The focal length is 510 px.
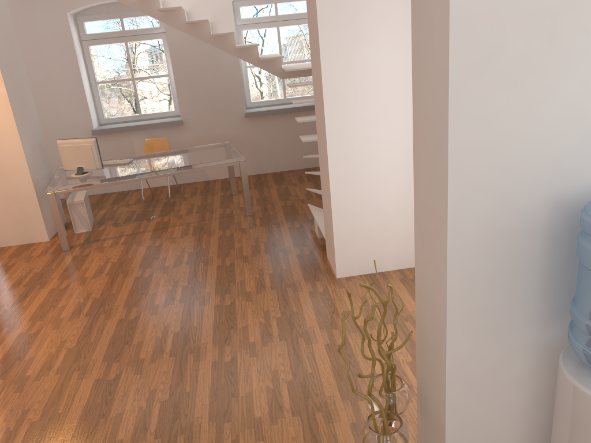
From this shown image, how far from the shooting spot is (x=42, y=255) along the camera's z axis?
19.0 feet

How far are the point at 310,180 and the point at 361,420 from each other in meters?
4.98

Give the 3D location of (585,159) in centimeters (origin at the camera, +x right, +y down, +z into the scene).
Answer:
(100, -21, 177)

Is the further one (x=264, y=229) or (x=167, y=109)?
(x=167, y=109)

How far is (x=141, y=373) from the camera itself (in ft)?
11.6

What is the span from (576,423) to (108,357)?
121 inches

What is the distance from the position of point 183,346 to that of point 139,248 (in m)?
2.22

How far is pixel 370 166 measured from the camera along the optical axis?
14.0 ft

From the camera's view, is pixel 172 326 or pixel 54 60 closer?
pixel 172 326

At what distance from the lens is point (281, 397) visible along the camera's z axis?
315 cm

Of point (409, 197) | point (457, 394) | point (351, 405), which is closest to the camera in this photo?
point (457, 394)

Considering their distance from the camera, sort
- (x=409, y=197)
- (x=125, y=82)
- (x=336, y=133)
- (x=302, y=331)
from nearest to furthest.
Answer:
(x=302, y=331) → (x=336, y=133) → (x=409, y=197) → (x=125, y=82)

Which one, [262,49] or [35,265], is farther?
[262,49]

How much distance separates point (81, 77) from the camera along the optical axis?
24.3ft

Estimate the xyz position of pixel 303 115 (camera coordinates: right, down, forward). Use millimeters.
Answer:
(122, -1663, 7992)

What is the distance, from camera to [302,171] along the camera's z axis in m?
8.12

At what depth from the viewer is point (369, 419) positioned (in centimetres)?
217

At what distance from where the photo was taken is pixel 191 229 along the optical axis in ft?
20.0

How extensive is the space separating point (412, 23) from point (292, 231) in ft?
13.1

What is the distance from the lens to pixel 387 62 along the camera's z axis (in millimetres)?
3989

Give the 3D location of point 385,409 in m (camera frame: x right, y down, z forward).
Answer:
(0.38, 0.78, 2.13)

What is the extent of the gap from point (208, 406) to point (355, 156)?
7.34 feet

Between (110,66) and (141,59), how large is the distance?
1.86 ft
